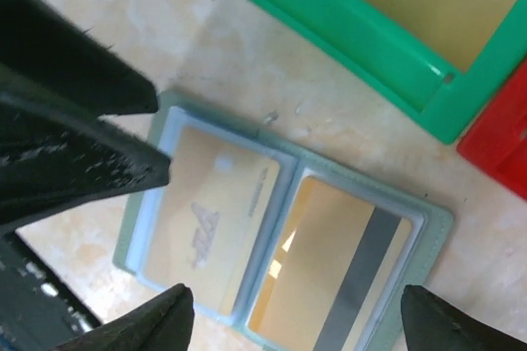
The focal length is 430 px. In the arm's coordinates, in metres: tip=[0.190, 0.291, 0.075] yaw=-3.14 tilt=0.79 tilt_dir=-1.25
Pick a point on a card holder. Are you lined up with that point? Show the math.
Card holder: pixel (296, 244)
Going straight down, the gripper lands at: (337, 261)
Offset right in the picture ≈ -0.020 m
Offset up in the picture ≈ 0.007 m
Picture right, in the arm's axes = (cos(yaw), sin(yaw)) = (cos(-3.14), sin(-3.14)) = (-1.000, -0.002)
Picture up, in the arm's axes = (-sin(yaw), cos(yaw)) = (0.002, -1.000)
Move = offset right * picture right + offset up * picture up = -0.020 * (-1.000, -0.002) + 0.007 * (0.002, -1.000) = (0.020, -0.007) m
Target = tip + move = (0.190, 0.291) + (0.020, -0.007) = (0.210, 0.284) m
Length of the move = sqrt(0.020^2 + (-0.007)^2) = 0.021 m
Lined up (within 0.02 m)? 0.021 >= 0.02, so no
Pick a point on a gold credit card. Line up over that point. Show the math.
Gold credit card: pixel (218, 192)
Going straight down, the gripper lands at: (337, 261)
Offset right in the picture ≈ -0.061 m
Offset up in the picture ≈ 0.031 m
Picture right, in the arm's axes = (cos(yaw), sin(yaw)) = (cos(-3.14), sin(-3.14)) = (-1.000, -0.002)
Picture up, in the arm's axes = (-sin(yaw), cos(yaw)) = (0.002, -1.000)
Move = offset right * picture right + offset up * picture up = -0.061 * (-1.000, -0.002) + 0.031 * (0.002, -1.000) = (0.061, -0.031) m
Target = tip + move = (0.190, 0.291) + (0.061, -0.031) = (0.251, 0.260) m
Length of the move = sqrt(0.061^2 + (-0.031)^2) = 0.068 m
Lined up to begin with (within 0.02 m)? 0.068 >= 0.02, so no
